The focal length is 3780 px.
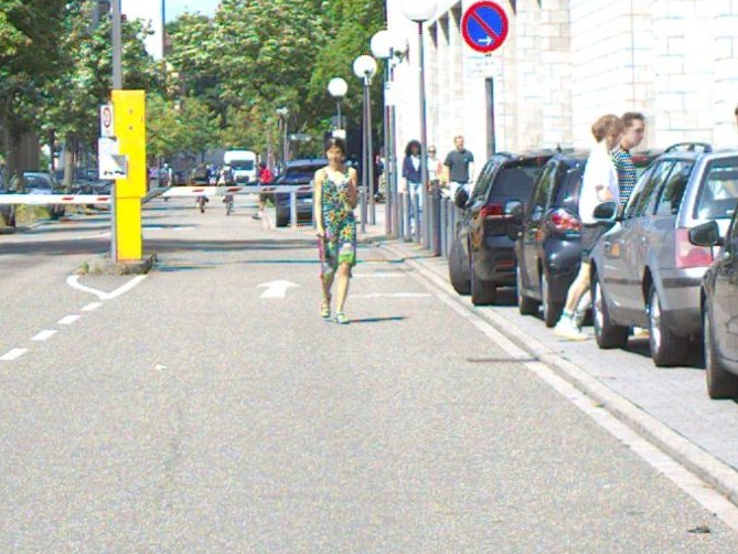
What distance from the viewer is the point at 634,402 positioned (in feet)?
76.3

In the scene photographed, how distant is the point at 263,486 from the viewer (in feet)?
58.7

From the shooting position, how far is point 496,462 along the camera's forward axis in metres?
19.2

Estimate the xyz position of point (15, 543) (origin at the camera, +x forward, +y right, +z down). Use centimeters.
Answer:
(1529, -143, 107)

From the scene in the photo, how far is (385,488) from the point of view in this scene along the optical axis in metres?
17.7

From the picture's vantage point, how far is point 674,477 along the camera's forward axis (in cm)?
1845

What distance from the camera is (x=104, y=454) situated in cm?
1967

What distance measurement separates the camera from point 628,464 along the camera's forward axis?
19122 mm

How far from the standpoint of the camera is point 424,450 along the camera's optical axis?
20.2 meters

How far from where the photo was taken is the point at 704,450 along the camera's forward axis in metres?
19.5
